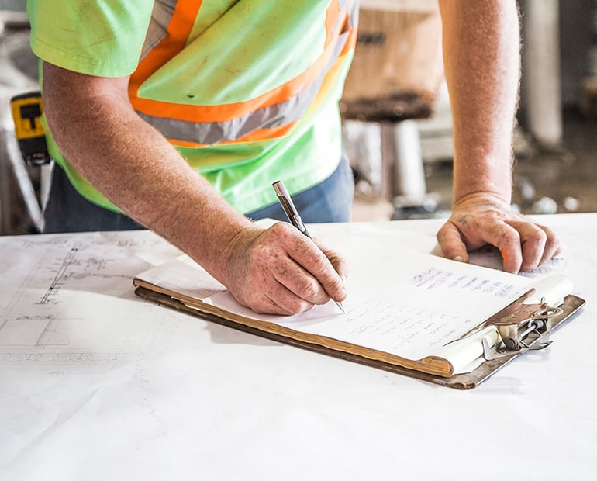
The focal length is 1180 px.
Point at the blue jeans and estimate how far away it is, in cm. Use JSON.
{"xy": [106, 219], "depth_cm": 133.5}
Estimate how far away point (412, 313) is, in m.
0.997
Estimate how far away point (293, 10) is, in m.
1.150
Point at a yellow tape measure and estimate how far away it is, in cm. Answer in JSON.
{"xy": [29, 127], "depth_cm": 132.2}
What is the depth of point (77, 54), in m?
1.053
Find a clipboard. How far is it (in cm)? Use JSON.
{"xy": [507, 323], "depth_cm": 94.6}
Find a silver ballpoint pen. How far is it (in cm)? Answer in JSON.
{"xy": [294, 215], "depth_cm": 106.6}
